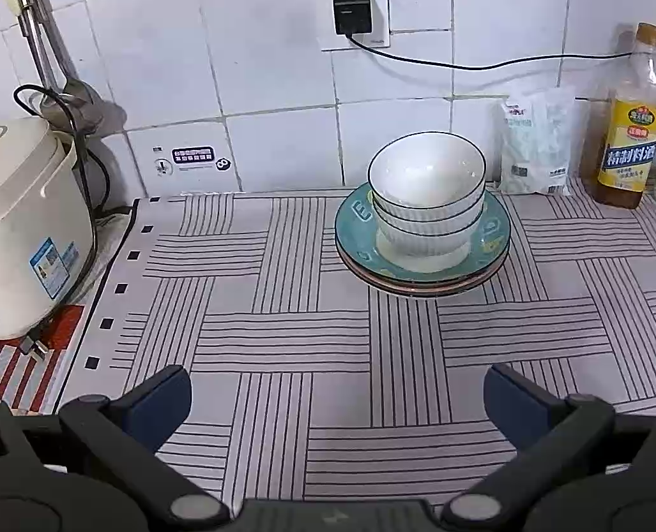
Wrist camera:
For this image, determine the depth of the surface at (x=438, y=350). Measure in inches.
18.0 in

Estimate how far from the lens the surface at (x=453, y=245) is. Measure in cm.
49.3 cm

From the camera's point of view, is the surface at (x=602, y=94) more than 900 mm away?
no

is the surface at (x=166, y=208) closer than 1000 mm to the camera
yes

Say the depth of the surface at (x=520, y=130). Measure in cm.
55.3 cm

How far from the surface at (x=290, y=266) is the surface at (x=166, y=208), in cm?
21.6 cm

